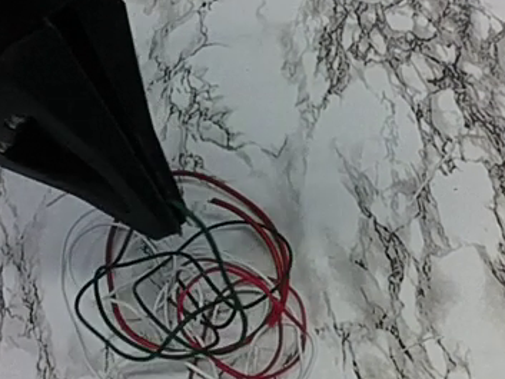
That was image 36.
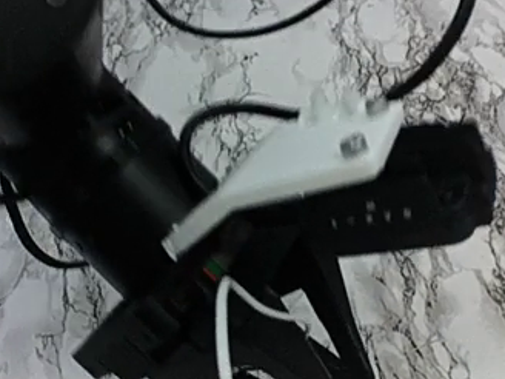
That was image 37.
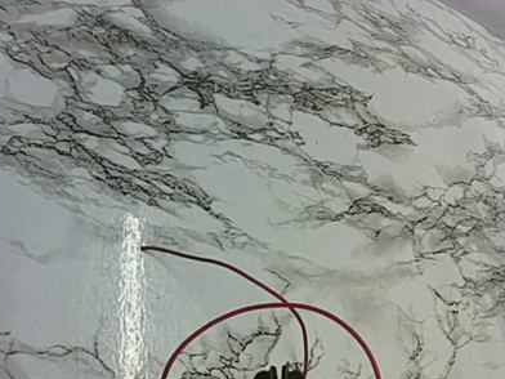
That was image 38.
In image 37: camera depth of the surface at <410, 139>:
132 millimeters.
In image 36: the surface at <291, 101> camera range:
318 millimeters.
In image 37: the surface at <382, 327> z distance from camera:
324 millimeters.
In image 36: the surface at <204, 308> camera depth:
255 millimeters.
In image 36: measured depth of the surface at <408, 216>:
274 millimeters.
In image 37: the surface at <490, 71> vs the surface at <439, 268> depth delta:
120 millimeters.
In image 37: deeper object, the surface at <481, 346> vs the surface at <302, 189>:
The surface at <481, 346>.
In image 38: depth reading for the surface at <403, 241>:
295 millimeters.
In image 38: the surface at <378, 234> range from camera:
287 millimeters.
